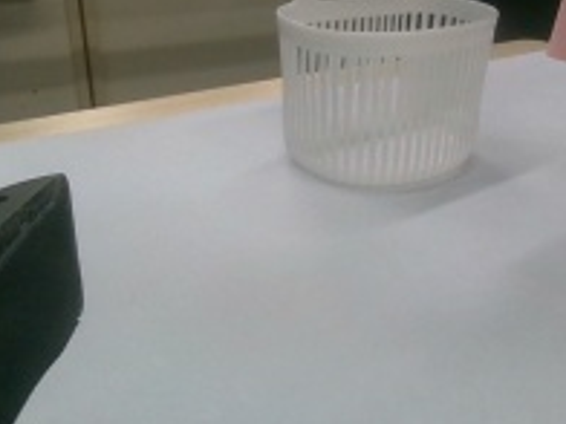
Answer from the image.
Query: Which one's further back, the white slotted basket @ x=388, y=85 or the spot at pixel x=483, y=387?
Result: The white slotted basket @ x=388, y=85, by depth.
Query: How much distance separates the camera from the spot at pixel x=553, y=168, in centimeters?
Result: 38.9 cm, roughly.
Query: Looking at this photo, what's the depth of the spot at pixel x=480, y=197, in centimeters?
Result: Around 35.6 cm.
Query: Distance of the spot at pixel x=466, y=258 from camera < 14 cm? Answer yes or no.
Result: no
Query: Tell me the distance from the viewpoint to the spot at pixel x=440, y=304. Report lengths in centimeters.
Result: Roughly 27.2 cm from the viewpoint.
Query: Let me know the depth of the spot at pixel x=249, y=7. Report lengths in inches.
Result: It's about 62.5 in away.
